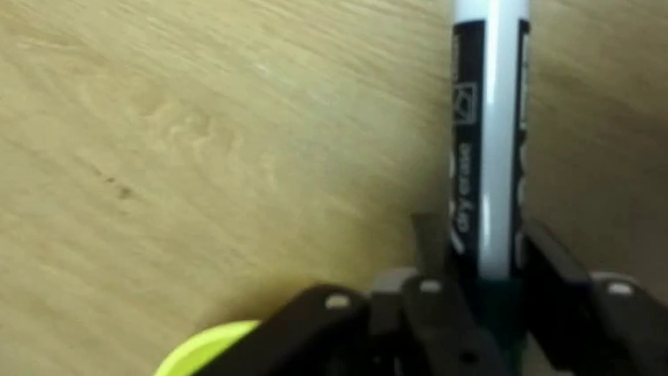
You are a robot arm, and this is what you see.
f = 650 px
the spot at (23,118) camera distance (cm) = 37.9
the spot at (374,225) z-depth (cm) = 33.0
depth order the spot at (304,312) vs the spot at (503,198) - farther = spot at (503,198)
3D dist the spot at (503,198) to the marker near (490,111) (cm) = 2.0
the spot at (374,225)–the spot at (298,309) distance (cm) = 21.5
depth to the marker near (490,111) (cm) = 14.4
